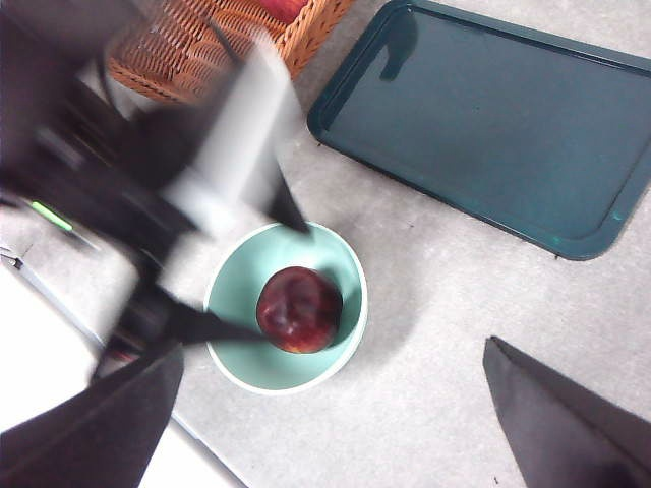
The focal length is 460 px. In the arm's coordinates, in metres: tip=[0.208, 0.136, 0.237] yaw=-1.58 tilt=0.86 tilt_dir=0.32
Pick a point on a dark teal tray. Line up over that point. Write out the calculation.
Dark teal tray: at (488, 122)
Where the gripper would land: (444, 415)
Offset right in the picture ≈ 0.055 m
Offset up in the picture ≈ 0.217 m
Picture right, in the arm's axes = (cos(yaw), sin(yaw)) = (cos(-1.58), sin(-1.58)) = (-0.009, -1.000)
Picture up, in the arm's axes = (-sin(yaw), cos(yaw)) = (1.000, -0.009)
Move = offset right × picture right + offset up × picture up = 0.055 × (-0.009, -1.000) + 0.217 × (1.000, -0.009) = (0.217, -0.057) m
New position = tip + move = (0.208, 0.136) + (0.217, -0.057) = (0.425, 0.079) m
Length of the move = √(0.217² + (-0.057)²) = 0.224 m
Lined up to begin with (within 0.02 m)? 0.224 ≥ 0.02, so no
